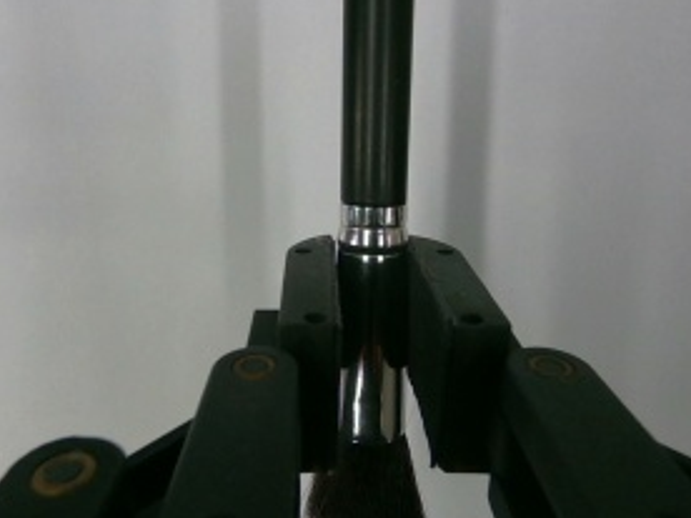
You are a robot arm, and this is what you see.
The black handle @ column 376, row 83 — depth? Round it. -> approx. 8 cm
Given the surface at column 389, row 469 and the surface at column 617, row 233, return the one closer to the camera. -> the surface at column 389, row 469
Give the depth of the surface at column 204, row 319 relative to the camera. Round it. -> approx. 19 cm
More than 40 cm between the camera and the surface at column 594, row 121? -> nope
